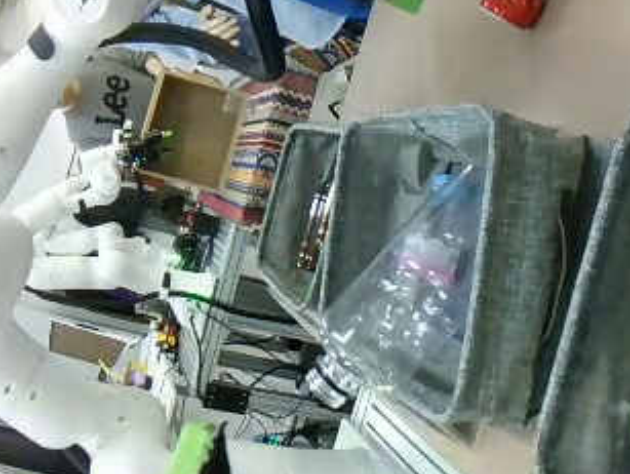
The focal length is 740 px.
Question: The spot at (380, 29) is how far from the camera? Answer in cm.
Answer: 108.3 cm

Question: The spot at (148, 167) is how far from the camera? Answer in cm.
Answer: 272.0 cm

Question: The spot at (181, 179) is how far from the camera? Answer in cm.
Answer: 273.9 cm

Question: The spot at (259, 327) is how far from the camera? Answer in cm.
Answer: 248.3 cm

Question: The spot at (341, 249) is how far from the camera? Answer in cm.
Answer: 73.5 cm

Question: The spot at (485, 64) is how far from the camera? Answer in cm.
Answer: 72.8 cm

